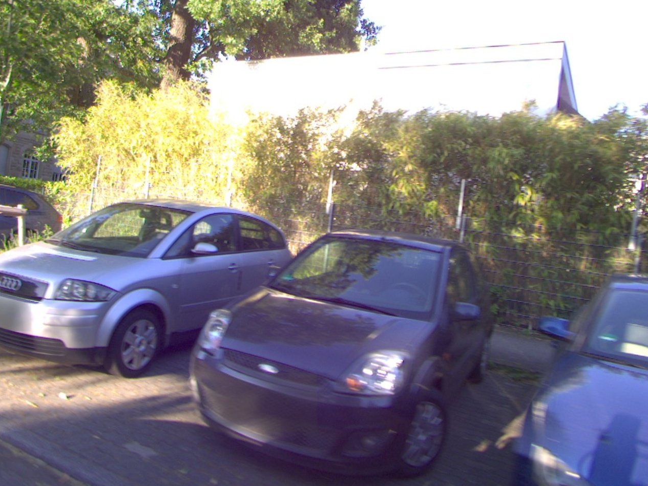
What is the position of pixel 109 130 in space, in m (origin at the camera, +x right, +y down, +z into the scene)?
(-5.59, -2.81, 12.98)

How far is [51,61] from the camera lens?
744 centimetres

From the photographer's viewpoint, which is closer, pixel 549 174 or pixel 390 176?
pixel 549 174

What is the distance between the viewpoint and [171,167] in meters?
12.0

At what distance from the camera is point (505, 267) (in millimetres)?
8503

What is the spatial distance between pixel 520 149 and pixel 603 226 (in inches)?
67.9

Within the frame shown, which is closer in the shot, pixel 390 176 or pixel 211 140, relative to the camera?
pixel 390 176

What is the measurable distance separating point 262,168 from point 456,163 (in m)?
4.10

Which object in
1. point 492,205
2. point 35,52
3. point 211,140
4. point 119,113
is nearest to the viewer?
point 35,52

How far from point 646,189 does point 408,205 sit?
142 inches

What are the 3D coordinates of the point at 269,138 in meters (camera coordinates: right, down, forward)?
(-1.14, -2.11, 10.46)

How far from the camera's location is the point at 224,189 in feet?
36.0

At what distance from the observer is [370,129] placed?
33.3 ft

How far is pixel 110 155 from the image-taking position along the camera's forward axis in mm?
12763

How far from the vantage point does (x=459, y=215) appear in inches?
340

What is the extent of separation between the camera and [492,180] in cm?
847

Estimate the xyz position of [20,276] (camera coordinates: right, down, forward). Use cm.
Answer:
(-240, 26, 395)

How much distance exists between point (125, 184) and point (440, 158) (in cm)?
808

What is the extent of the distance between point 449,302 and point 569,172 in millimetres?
5078

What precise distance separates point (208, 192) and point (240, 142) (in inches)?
61.0

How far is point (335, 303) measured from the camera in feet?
12.3

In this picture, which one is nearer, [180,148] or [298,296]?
[298,296]

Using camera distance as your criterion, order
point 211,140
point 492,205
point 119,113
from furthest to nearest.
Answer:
point 119,113, point 211,140, point 492,205
